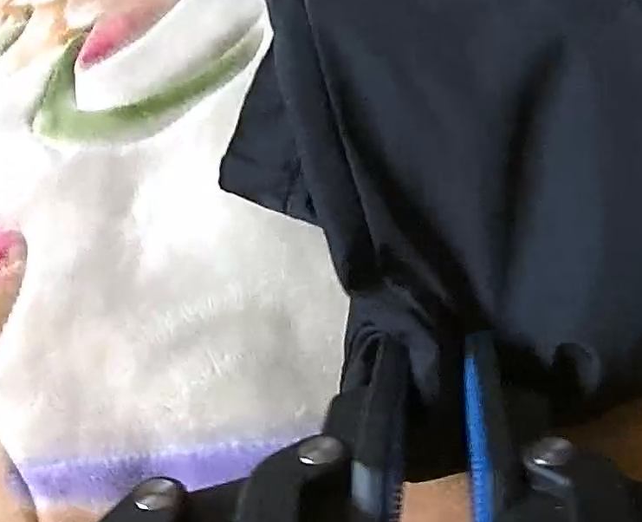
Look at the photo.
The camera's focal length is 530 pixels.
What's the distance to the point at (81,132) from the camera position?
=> Its depth is about 0.189 m.
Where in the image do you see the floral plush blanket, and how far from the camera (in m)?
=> (17,176), 0.182 m
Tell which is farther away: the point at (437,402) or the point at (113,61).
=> It's the point at (113,61).
